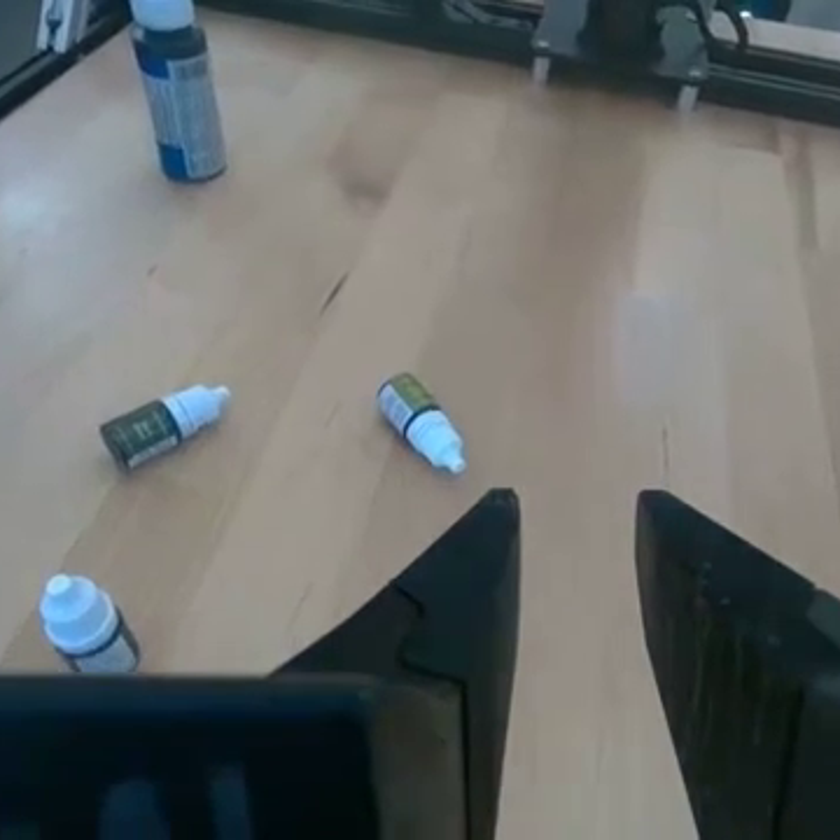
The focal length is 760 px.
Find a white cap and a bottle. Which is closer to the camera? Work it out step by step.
White cap: at (78, 614), depth ≈ 20.4 cm
Bottle: at (171, 54), depth ≈ 36.0 cm
Compare the depths: 20.4 < 36.0
Closer to the camera: white cap
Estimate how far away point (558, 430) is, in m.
0.32
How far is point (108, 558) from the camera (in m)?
0.26
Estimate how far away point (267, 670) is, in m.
0.24
